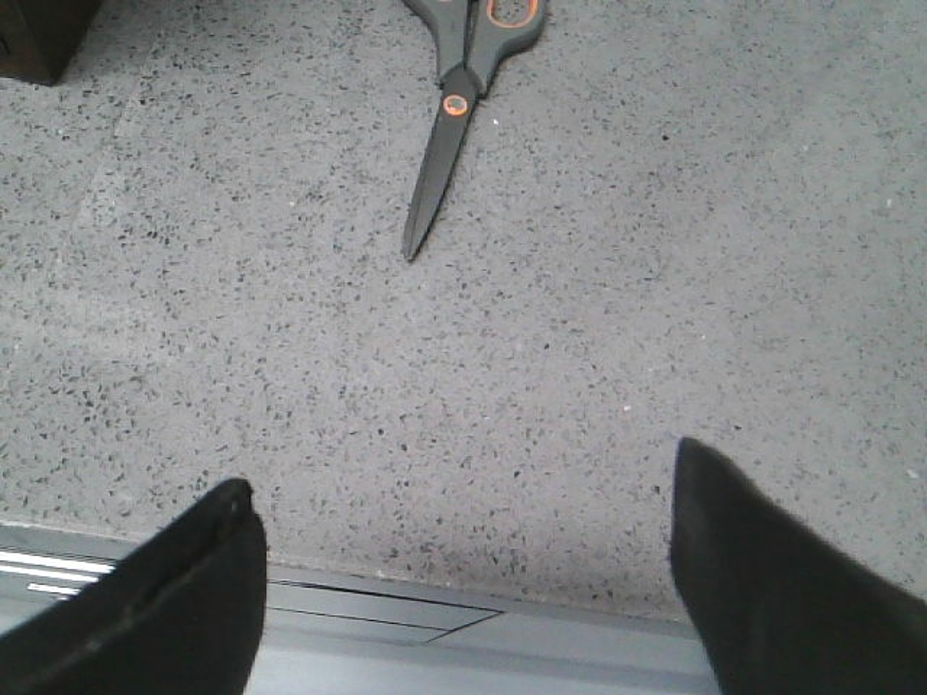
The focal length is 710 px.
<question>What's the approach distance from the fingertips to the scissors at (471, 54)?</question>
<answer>0.261 m along the approach axis.</answer>
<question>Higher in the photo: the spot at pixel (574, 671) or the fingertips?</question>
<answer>The fingertips are higher in the photo.</answer>
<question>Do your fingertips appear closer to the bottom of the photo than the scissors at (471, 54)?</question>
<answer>Yes.</answer>
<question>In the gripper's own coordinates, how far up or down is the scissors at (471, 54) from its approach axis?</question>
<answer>Move 0.074 m up.</answer>
